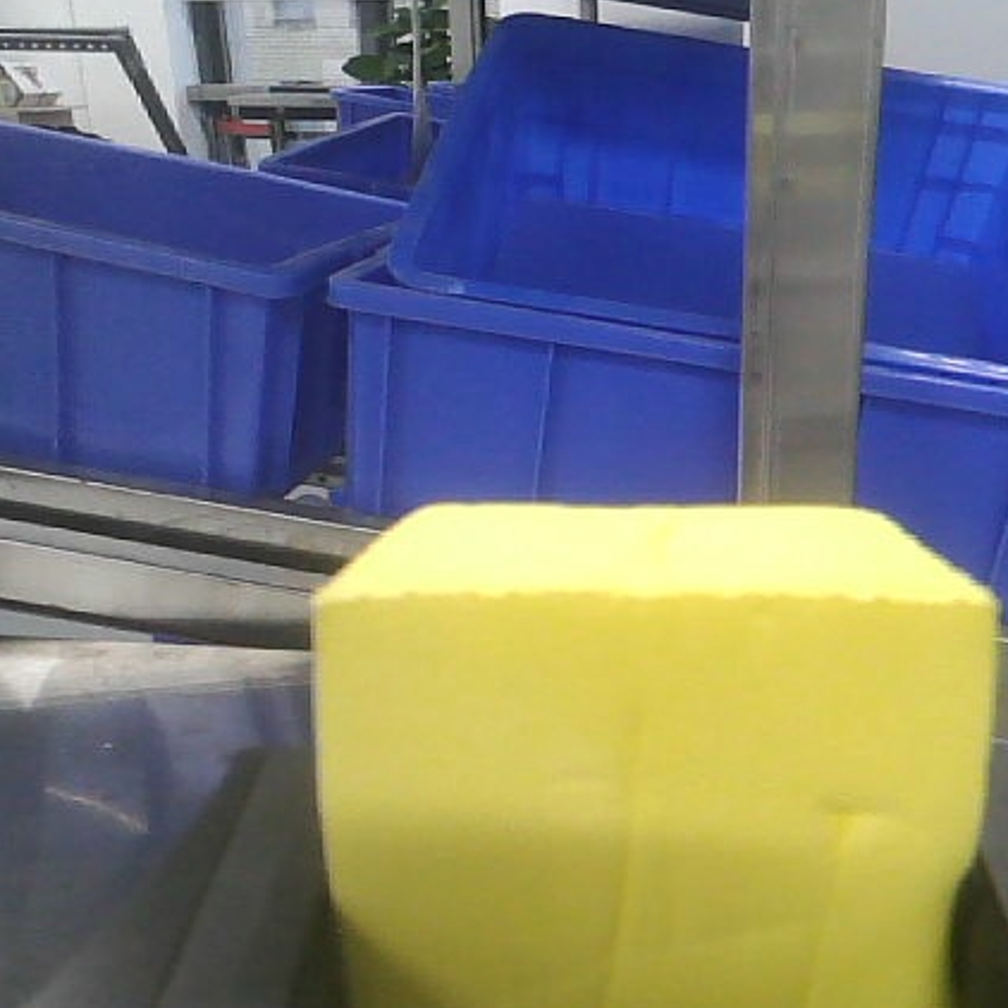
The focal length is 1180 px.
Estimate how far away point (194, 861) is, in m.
0.092
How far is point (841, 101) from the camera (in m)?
0.570
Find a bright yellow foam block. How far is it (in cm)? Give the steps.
Pixel: (655, 758)
Edges: (323, 812), (980, 812)
Apparent span = 980 − 323 = 657 px
Real span ≈ 5.0 cm
Depth = focal length × real span ÷ apparent span = 1180 × 5.0 ÷ 657 = 9.0 cm
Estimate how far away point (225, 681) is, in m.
0.662
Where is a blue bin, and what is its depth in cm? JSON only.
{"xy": [108, 306], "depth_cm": 72.9}
